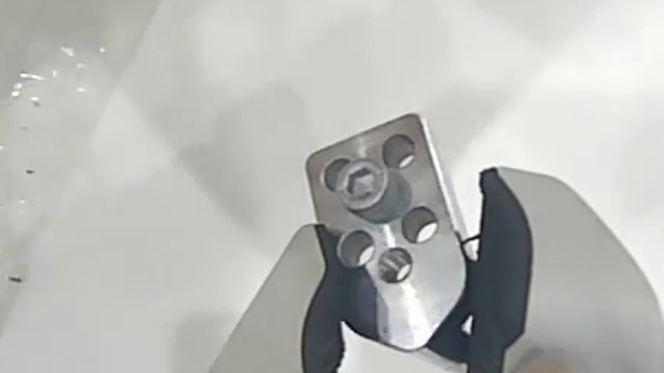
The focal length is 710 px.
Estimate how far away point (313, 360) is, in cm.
10.3
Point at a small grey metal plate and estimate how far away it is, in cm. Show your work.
Position in the image: (378, 189)
Edge pixels: (361, 133), (427, 341)
Size in the image = √((427 - 361)² + (341 - 133)²) = 218 px
Actual size ≈ 3.8 cm
Depth = focal length × actual size / size in the image = 710 × 3.8 / 218 = 12.4 cm
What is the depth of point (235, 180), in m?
0.208
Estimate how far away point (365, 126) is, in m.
0.209
